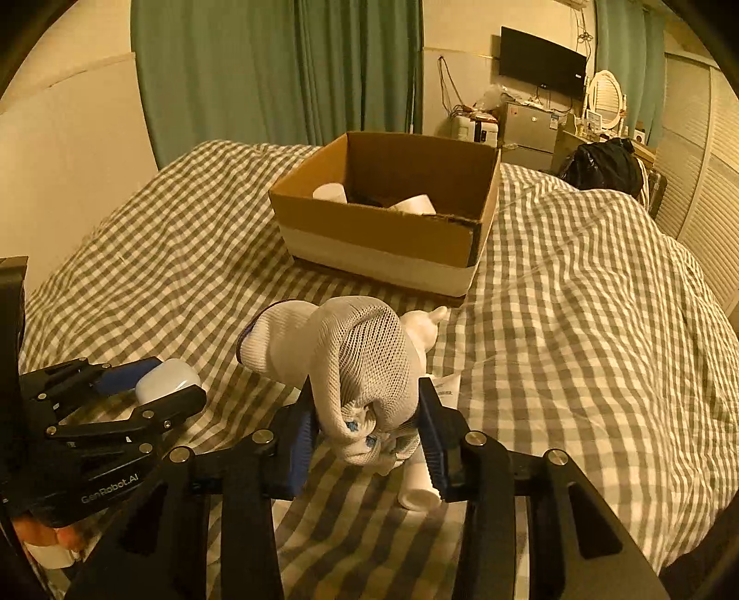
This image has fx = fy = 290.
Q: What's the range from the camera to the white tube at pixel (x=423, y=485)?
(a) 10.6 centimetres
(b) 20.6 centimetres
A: (a) 10.6 centimetres
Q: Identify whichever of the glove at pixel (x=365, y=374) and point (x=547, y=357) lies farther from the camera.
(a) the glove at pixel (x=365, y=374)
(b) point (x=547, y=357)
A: (b) point (x=547, y=357)
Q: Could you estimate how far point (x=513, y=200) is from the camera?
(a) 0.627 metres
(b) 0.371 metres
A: (b) 0.371 metres
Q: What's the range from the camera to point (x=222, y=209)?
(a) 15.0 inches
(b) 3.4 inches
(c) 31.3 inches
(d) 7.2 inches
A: (a) 15.0 inches
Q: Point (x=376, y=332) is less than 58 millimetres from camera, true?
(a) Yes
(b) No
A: (b) No
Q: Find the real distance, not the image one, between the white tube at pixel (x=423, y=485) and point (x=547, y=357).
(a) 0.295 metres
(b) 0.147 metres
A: (b) 0.147 metres
